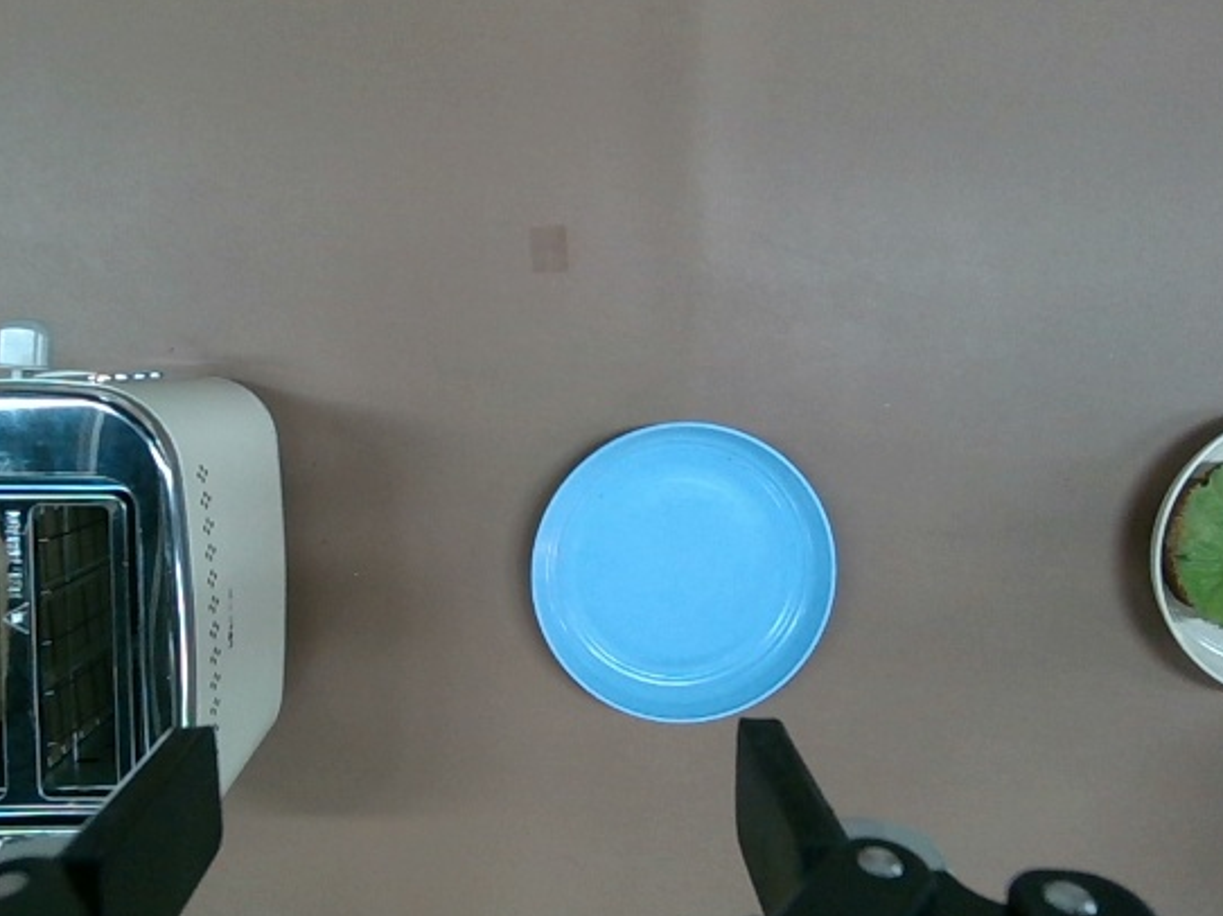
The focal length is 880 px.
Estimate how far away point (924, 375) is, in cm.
58.1
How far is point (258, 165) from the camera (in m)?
0.56
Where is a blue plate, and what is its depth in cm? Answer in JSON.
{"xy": [684, 569], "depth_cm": 58.1}
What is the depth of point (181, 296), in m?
0.57
